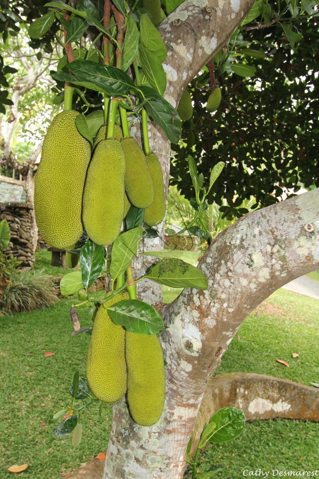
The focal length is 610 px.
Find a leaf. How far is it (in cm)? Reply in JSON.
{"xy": [97, 77], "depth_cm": 132.1}
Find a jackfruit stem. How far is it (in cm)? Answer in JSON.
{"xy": [112, 117], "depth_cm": 138.7}
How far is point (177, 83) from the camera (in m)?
1.85
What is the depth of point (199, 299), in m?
1.72
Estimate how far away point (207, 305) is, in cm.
170.6
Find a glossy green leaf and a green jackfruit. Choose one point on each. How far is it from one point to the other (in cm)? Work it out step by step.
Glossy green leaf: at (177, 274), depth ≈ 151.7 cm
Green jackfruit: at (61, 181), depth ≈ 130.4 cm
Difference in the image plane ≈ 33.0 cm
Depth difference = 151.7 - 130.4 = 21.3 cm
Straight-line distance = sqrt(difference in the image plane^2 + depth difference^2) = sqrt(33.0^2 + 21.3^2) = 39.3 cm
